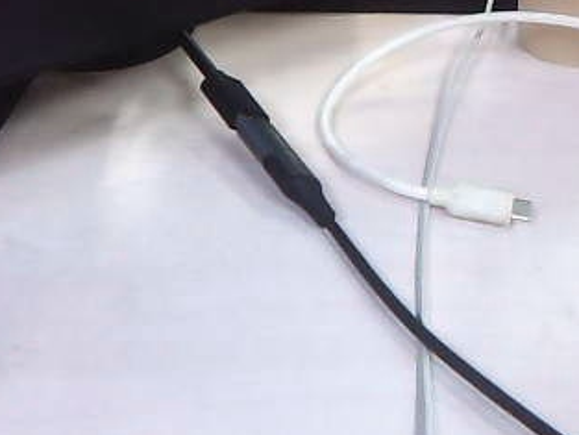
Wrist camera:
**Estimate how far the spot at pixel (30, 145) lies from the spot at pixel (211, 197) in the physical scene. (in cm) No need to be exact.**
Looks like 8 cm.

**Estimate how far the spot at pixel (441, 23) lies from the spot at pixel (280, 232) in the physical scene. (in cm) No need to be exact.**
Looks like 14 cm.

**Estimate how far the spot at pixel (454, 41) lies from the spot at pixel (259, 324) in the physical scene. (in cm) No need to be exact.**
Looks like 21 cm.

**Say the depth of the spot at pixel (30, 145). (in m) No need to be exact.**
It's roughly 0.36 m from the lens.

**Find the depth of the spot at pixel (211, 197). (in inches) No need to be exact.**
13 in, roughly.

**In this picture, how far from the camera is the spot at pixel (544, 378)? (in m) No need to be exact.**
It's 0.26 m away.

